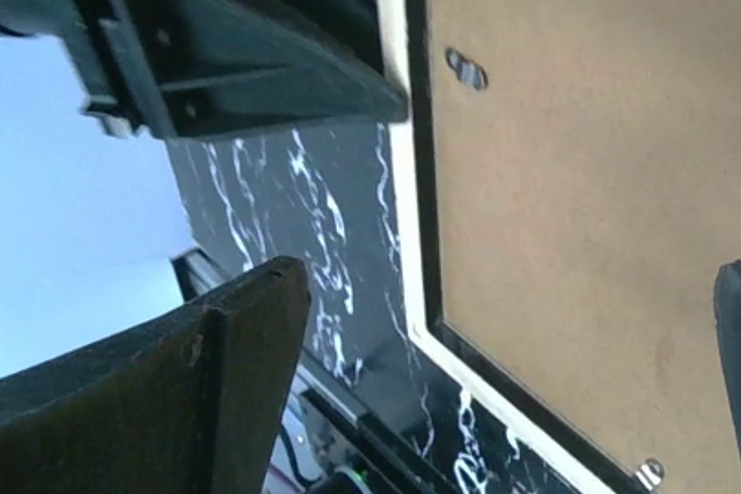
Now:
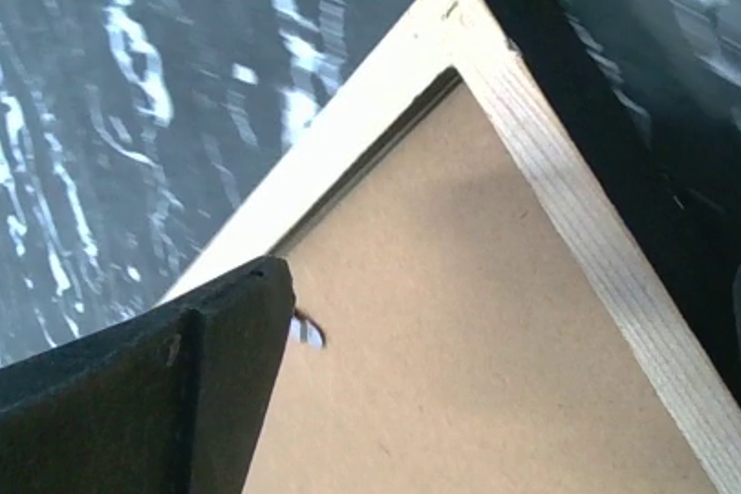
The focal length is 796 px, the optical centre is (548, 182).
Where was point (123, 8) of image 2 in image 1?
out of view
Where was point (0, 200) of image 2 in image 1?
out of view
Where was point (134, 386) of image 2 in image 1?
on the gripper
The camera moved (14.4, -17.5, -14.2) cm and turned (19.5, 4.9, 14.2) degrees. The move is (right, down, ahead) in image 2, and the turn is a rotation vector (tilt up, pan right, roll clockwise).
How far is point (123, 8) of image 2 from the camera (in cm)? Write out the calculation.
Match in image 1: out of view, so can't triangulate
Depth ≈ 26.6 cm
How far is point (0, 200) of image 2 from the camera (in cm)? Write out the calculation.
Match in image 1: out of view, so can't triangulate
Depth ≈ 39.0 cm
